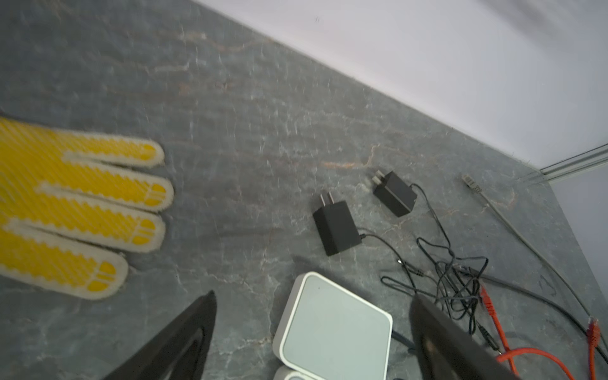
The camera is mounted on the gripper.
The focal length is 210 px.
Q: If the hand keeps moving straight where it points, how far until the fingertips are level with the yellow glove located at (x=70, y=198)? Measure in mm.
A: 83 mm
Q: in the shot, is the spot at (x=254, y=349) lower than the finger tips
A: yes
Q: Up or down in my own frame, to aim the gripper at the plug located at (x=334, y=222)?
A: down
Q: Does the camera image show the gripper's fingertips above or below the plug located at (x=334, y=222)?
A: below
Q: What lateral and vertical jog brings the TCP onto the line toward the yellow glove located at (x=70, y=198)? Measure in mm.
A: 180 mm to the left and 7 mm up
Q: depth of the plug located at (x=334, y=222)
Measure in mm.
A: 229 mm
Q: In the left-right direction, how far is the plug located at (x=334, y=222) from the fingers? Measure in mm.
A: 31 mm to the right
